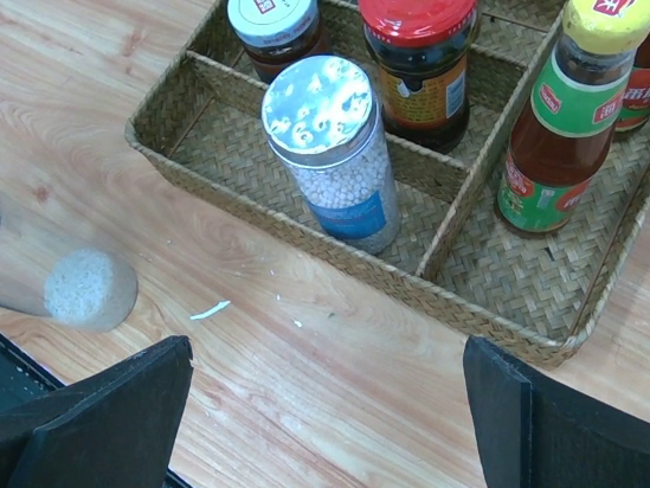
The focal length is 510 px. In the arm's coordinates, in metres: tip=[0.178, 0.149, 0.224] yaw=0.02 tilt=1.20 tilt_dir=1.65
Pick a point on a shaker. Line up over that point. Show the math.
Shaker: at (72, 287)
Where the gripper would land: (391, 409)
Gap right in the picture ≈ -0.213 m
Gap up in the picture ≈ 0.080 m
Picture right, in the arm's axes = (cos(yaw), sin(yaw)) = (cos(0.02), sin(0.02)) = (1.000, 0.020)
Picture up, in the arm's axes = (-sin(yaw), cos(yaw)) = (-0.020, 1.000)
Move = gap right · picture right + gap up · picture up = -0.213 · (1.000, 0.020) + 0.080 · (-0.020, 1.000) = (-0.215, 0.076) m
New position = tip + move = (0.178, 0.149) + (-0.215, 0.076) = (-0.037, 0.225) m
Distance to move = √((-0.215)² + 0.076²) = 0.228 m
Already lined up (within 0.02 m)? 0.228 ≥ 0.02, so no
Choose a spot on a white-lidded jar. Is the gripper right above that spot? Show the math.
White-lidded jar: at (320, 115)
Where the gripper would land: (391, 409)
Gap right in the picture ≈ -0.016 m
Gap up in the picture ≈ 0.125 m
Picture right, in the arm's axes = (cos(yaw), sin(yaw)) = (cos(0.02), sin(0.02)) = (1.000, 0.020)
Picture up, in the arm's axes = (-sin(yaw), cos(yaw)) = (-0.020, 1.000)
Move = gap right · picture right + gap up · picture up = -0.016 · (1.000, 0.020) + 0.125 · (-0.020, 1.000) = (-0.018, 0.125) m
New position = tip + move = (0.178, 0.149) + (-0.018, 0.125) = (0.160, 0.274) m
Distance to move = √((-0.018)² + 0.125²) = 0.126 m
Lined up (within 0.02 m)? 0.126 ≥ 0.02, so no
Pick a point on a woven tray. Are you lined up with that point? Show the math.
Woven tray: at (515, 289)
Where the gripper would land: (391, 409)
Gap right in the picture ≈ 0.090 m
Gap up in the picture ≈ 0.079 m
Picture right, in the arm's axes = (cos(yaw), sin(yaw)) = (cos(0.02), sin(0.02)) = (1.000, 0.020)
Picture up, in the arm's axes = (-sin(yaw), cos(yaw)) = (-0.020, 1.000)
Move = gap right · picture right + gap up · picture up = 0.090 · (1.000, 0.020) + 0.079 · (-0.020, 1.000) = (0.088, 0.081) m
New position = tip + move = (0.178, 0.149) + (0.088, 0.081) = (0.266, 0.230) m
Distance to move = √(0.088² + 0.081²) = 0.120 m
Lined up (within 0.02 m)? 0.120 ≥ 0.02, so no
